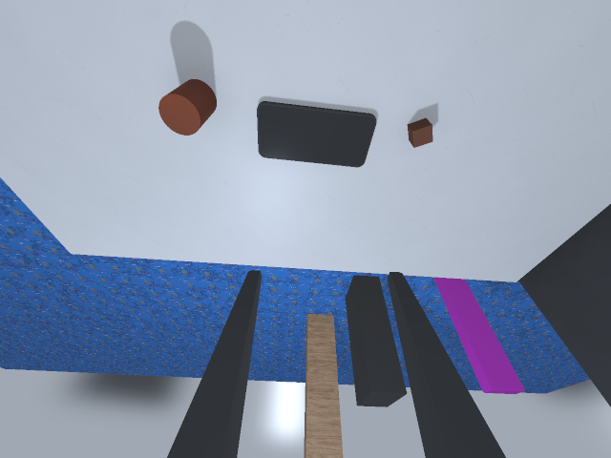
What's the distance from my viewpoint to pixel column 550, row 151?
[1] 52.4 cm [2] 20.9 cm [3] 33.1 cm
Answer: [3] 33.1 cm
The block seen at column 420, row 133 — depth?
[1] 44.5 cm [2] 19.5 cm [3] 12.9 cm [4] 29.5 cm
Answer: [4] 29.5 cm
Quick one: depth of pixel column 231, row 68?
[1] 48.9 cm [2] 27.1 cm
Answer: [2] 27.1 cm
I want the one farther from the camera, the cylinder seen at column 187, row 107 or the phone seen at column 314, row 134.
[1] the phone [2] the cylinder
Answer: [1] the phone
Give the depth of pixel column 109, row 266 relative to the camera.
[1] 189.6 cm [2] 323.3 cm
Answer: [1] 189.6 cm
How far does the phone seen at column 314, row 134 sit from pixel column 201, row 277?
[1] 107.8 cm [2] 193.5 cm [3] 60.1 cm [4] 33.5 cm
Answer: [2] 193.5 cm
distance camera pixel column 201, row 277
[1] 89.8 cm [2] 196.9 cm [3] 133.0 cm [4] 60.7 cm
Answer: [2] 196.9 cm
